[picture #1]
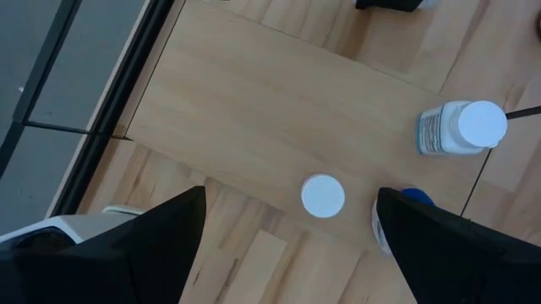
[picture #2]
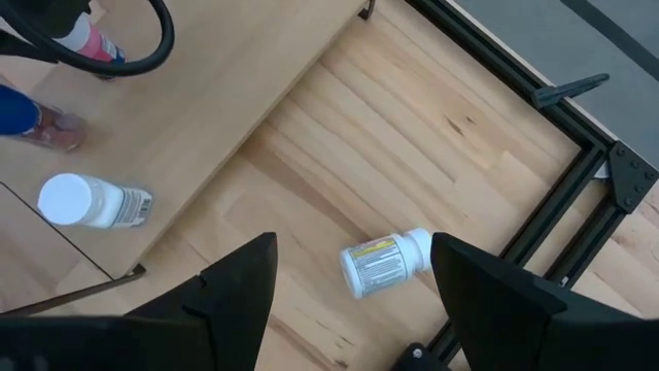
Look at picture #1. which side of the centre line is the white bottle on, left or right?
right
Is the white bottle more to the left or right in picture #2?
left
